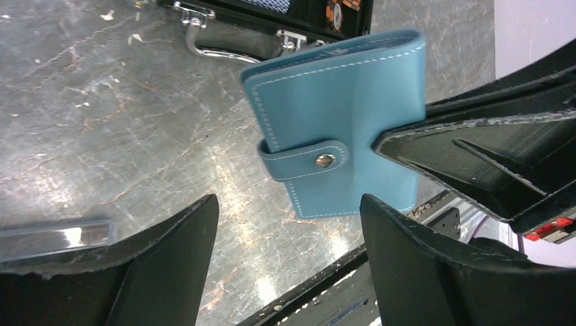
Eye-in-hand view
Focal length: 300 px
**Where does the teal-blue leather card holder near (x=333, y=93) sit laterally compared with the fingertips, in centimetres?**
right 2.0 cm

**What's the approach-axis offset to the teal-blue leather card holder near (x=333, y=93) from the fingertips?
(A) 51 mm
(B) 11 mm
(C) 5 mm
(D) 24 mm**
(D) 24 mm

